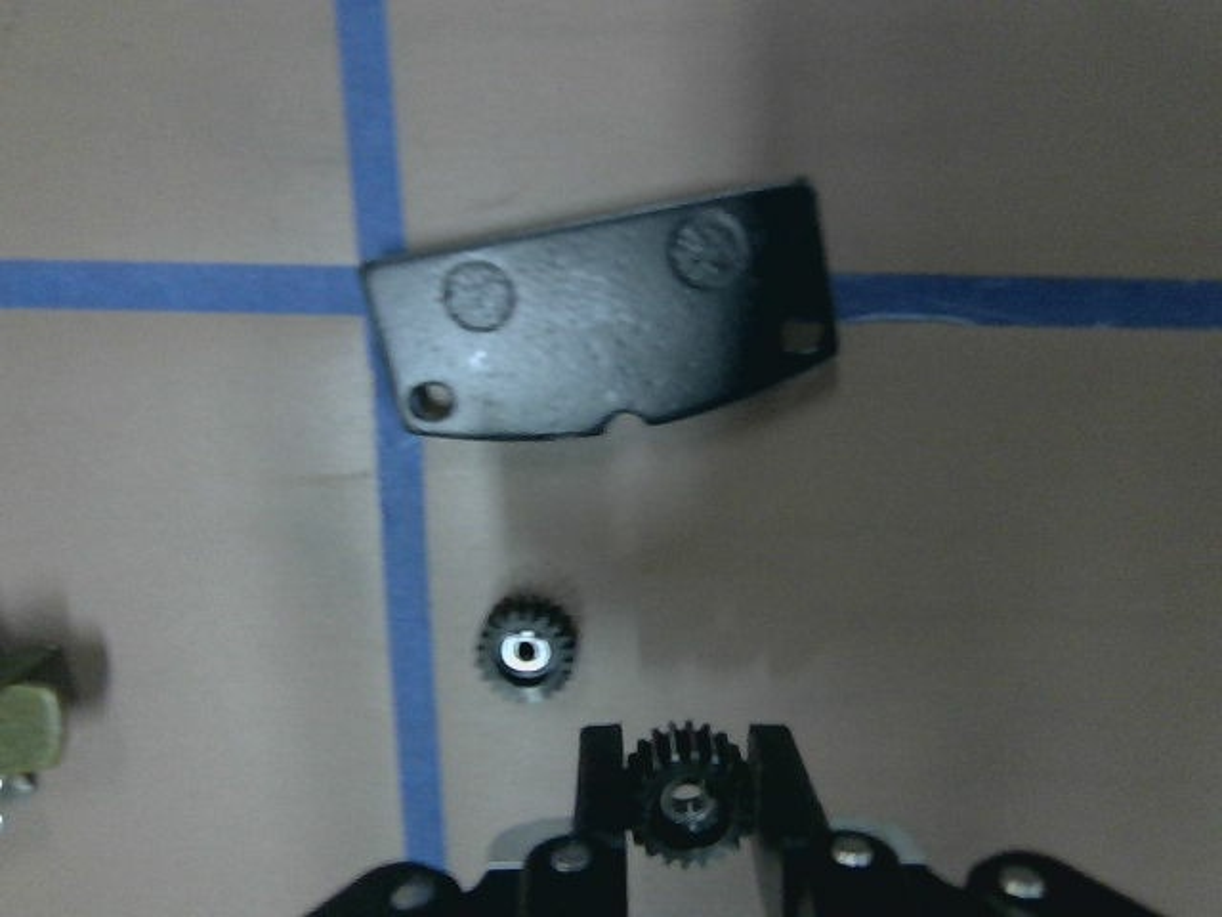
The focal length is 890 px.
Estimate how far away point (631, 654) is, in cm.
20.0
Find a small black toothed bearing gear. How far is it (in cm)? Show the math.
Location: (527, 639)
Edges: (512, 695), (544, 599)
Size in the image = √((544 - 512)² + (695 - 599)²) = 101 px
Physical size ≈ 2.1 cm
Depth = focal length × physical size / size in the image = 890 × 2.1 / 101 = 18.5 cm
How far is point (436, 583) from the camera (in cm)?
19.7
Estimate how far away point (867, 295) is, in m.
0.180
